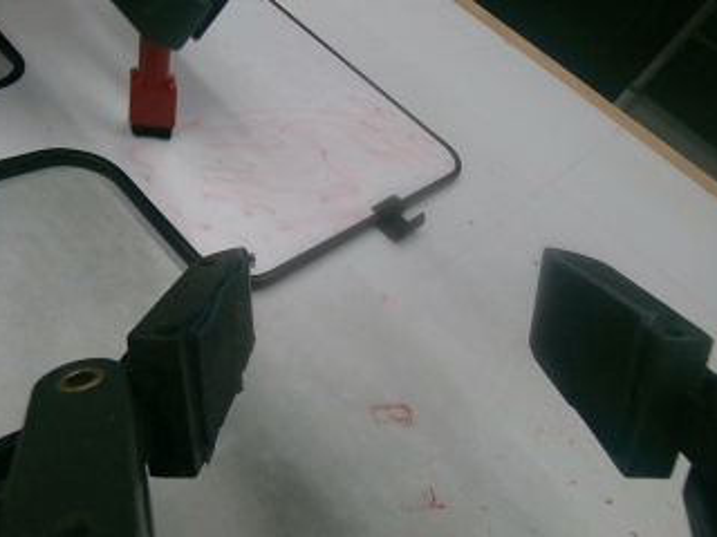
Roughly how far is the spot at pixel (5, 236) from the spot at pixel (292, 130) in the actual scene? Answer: About 122 millimeters.
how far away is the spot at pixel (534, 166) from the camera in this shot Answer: About 296 millimeters.
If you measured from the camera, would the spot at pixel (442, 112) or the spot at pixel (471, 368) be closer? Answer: The spot at pixel (471, 368).
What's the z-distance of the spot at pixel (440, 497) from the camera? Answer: About 145 millimeters.
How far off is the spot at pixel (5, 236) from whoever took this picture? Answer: About 145 millimeters.
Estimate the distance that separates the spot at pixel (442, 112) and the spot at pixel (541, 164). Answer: About 69 millimeters.
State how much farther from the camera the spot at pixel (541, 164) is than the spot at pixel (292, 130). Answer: About 77 millimeters.
